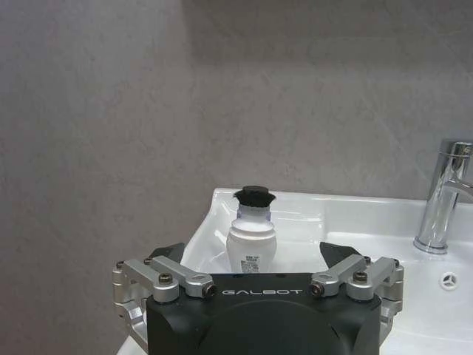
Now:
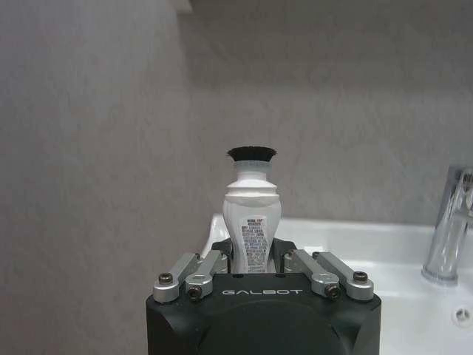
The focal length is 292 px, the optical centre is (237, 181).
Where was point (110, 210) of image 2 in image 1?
[116, 184]
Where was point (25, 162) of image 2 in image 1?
[34, 137]
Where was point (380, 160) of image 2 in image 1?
[377, 135]
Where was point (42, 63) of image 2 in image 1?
[50, 40]
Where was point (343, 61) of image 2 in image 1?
[342, 37]
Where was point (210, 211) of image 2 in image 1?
[212, 185]
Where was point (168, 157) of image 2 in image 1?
[171, 133]
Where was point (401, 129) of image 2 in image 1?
[398, 105]
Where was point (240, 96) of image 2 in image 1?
[241, 72]
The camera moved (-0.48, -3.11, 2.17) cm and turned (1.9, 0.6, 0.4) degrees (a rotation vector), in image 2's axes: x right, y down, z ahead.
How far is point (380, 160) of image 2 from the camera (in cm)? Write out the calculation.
In image 1: (377, 135)
Lens distortion: small
Without the rotation = (377, 135) rotated by (-1.9, -0.6, -0.4) degrees = (372, 144)
Shift in y = 144 - 160 = -16 px
Pixels from centre = 144 - 181 = -37 px
Depth = (focal length * move down - pixels from centre * move ahead) / shift = (292 * (-3.11) - (-37) * 2.17) / (-16) = (-908.12 - (-80.29)) / (-16) = -827.83 / (-16) = 51.7 cm
